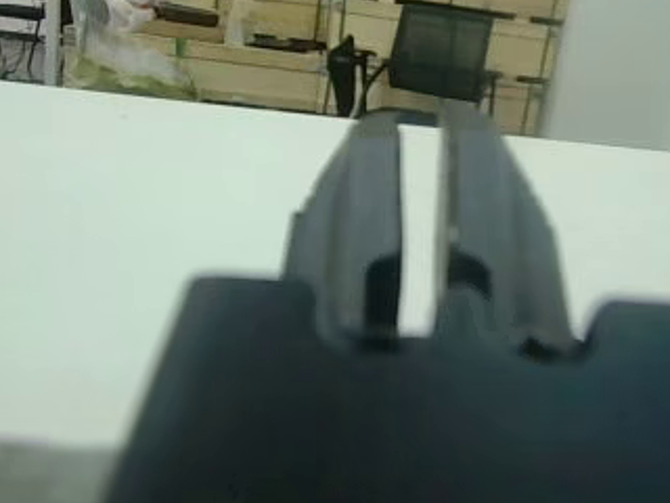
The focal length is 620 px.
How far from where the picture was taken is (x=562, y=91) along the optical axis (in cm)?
298.2

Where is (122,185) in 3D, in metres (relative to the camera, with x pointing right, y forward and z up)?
(-0.143, 0.441, 0.046)

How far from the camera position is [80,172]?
1.506ft

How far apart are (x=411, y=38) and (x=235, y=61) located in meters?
0.868

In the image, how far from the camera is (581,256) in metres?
0.387

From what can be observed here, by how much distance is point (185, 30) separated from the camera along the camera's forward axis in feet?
9.760

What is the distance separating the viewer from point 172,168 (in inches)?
19.04

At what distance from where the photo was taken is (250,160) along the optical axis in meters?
0.524

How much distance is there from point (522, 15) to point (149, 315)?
125.40 inches

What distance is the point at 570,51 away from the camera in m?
2.910

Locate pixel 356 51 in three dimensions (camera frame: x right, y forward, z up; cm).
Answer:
(9.7, 282.9, 93.8)

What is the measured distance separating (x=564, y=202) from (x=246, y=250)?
0.276 metres

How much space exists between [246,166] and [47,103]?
27.9 cm

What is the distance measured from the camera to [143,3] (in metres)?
2.762

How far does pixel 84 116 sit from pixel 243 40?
2.640 metres

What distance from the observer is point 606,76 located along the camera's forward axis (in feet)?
9.608

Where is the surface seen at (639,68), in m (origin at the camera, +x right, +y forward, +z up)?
(1.537, 2.884, 0.920)

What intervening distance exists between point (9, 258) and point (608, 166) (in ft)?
1.811
